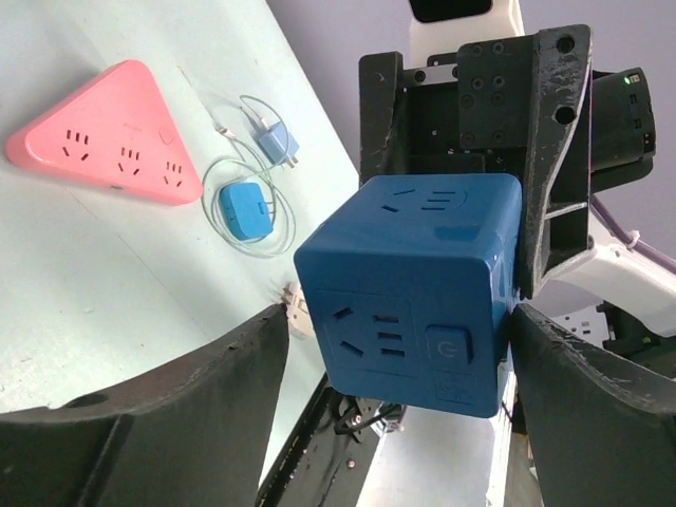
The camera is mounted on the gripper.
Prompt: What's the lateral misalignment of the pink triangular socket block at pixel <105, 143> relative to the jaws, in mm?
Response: 246 millimeters to the left.

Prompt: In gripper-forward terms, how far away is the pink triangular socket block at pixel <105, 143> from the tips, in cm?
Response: 23.2 centimeters.

